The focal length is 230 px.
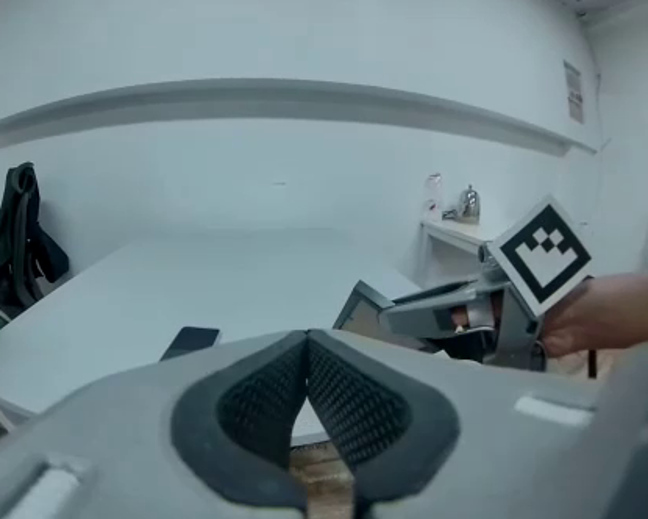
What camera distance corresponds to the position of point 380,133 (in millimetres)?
1201

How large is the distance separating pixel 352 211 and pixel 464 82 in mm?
1048

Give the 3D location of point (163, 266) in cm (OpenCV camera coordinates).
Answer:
(-51.4, 3.7, 67.0)

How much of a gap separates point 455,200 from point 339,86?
103.9 centimetres

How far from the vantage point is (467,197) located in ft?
4.346

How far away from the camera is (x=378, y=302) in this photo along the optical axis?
0.256 m

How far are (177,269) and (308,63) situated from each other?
1.047m

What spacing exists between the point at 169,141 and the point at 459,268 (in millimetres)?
2047

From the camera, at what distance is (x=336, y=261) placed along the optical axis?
786mm

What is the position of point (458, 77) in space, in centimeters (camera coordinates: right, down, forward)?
(80.8, -102.0, 103.0)

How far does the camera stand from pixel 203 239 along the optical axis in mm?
959

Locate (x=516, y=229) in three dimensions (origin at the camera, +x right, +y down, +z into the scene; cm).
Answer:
(14.1, -1.8, 14.8)

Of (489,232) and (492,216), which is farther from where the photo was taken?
(492,216)

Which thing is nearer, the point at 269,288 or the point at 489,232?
the point at 269,288

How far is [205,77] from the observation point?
797mm

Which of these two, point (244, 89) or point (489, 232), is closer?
point (244, 89)

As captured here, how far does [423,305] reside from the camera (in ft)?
0.691

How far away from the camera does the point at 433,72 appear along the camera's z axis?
3.267 feet

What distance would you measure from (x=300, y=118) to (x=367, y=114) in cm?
38.1

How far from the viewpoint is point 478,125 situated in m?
1.300

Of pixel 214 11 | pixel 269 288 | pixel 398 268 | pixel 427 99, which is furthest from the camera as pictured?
pixel 398 268

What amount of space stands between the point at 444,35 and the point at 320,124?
947mm

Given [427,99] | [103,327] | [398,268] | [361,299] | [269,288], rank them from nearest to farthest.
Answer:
[361,299] < [103,327] < [269,288] < [427,99] < [398,268]
